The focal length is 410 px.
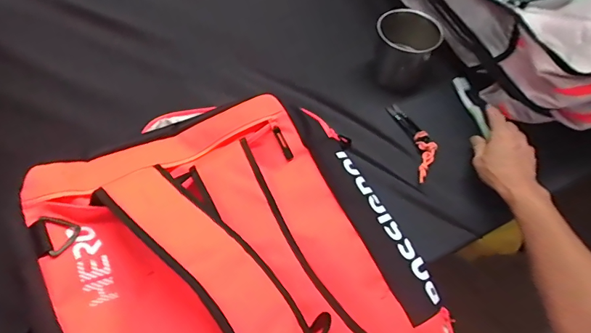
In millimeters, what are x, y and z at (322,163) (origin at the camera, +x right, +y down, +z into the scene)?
(37, -4, 555)

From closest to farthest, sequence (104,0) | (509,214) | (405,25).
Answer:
(509,214), (405,25), (104,0)

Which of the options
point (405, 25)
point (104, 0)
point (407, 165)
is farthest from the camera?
point (104, 0)

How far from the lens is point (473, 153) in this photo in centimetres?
60.3

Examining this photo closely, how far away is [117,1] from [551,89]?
0.767 meters

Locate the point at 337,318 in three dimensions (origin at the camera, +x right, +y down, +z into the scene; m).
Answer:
(0.047, 0.172, 0.461)

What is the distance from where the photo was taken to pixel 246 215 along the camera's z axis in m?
0.489

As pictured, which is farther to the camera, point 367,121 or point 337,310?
point 367,121

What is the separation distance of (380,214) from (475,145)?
193 mm

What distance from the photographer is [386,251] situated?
515 mm

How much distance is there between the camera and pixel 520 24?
0.593 metres

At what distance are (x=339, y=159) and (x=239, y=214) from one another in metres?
0.161

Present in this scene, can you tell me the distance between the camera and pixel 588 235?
36.05 inches

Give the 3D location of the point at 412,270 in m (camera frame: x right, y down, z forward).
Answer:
(0.146, 0.130, 0.510)

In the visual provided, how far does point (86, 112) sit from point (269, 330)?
0.446 m

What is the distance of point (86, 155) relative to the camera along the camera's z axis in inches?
20.64

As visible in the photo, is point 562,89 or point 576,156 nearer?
point 562,89

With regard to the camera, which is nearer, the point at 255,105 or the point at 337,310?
the point at 337,310

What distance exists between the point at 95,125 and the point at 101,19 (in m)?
0.258

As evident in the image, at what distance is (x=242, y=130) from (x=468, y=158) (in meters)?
0.336

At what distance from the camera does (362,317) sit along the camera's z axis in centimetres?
46.7

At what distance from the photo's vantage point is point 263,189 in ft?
1.677

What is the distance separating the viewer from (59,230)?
45.4 centimetres
